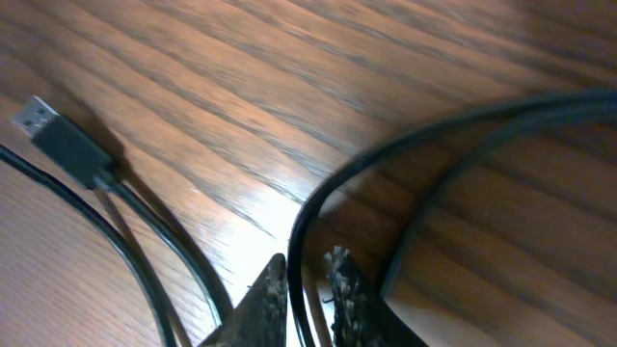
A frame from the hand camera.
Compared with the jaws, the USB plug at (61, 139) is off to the left.
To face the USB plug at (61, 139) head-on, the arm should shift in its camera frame up.
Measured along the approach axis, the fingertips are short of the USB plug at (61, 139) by 34 millimetres.
